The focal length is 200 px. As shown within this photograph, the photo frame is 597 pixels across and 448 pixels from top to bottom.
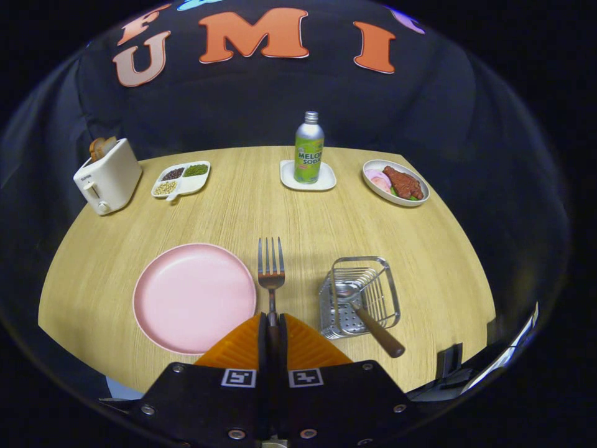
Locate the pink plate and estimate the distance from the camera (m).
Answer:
(193, 296), 0.262 m

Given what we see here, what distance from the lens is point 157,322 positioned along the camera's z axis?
21.3 centimetres

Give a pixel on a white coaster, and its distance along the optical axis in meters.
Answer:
[309, 186], 0.480 meters

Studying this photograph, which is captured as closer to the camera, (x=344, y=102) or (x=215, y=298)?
(x=215, y=298)

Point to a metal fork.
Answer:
[272, 264]

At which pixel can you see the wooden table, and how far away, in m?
[242,211], 0.414 m

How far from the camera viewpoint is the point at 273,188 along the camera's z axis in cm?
47.7

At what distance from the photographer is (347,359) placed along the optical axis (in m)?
0.08

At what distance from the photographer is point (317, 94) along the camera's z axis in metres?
0.56

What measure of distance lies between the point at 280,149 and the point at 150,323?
649 mm

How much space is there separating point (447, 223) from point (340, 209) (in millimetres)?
302

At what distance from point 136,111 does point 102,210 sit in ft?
1.77

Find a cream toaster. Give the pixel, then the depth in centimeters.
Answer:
(108, 177), 31.3 centimeters

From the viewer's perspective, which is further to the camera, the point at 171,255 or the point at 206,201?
the point at 206,201

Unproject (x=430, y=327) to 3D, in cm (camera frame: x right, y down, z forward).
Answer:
(22.6, 18.8, 23.9)

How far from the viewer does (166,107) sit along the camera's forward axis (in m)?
0.53

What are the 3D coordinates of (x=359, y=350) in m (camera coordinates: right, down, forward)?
(0.093, 0.198, 0.224)

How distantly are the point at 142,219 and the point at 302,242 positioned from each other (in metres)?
0.37

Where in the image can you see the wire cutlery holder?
(360, 296)

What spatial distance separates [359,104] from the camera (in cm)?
59.5

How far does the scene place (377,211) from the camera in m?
0.44

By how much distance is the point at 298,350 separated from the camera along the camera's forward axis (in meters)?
0.09

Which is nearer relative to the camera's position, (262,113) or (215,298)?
(215,298)
